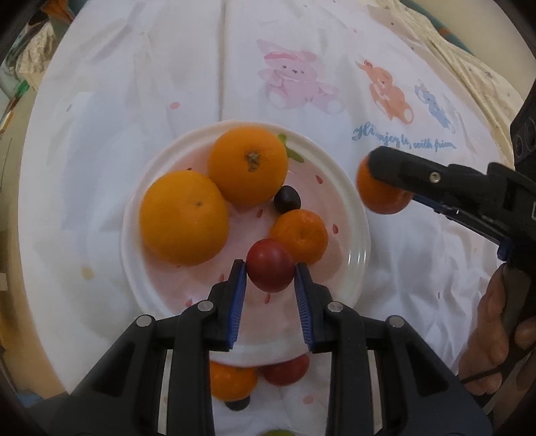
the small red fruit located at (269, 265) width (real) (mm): 27
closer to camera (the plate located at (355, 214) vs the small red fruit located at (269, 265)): small red fruit
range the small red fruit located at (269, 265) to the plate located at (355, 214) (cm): 10.1
